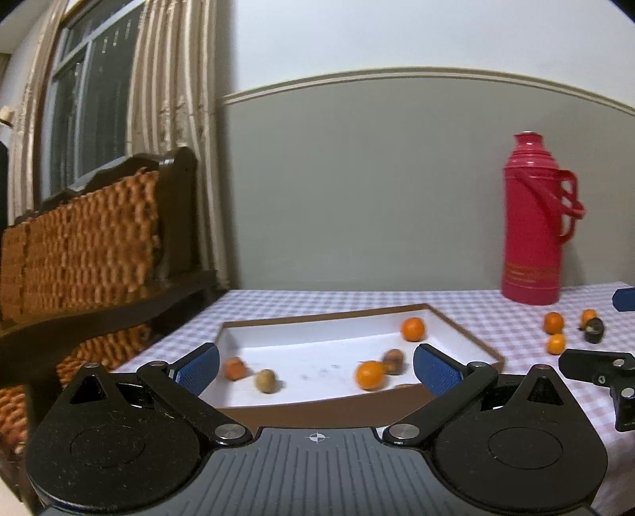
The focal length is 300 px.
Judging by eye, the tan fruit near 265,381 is 32.0cm from the camera.
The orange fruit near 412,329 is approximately 3.9cm in width.
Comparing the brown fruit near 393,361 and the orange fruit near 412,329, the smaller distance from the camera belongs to the brown fruit.
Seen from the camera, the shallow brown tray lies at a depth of 24.3cm.
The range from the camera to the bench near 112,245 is 65.9cm.
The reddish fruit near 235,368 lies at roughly 35.0cm from the camera.
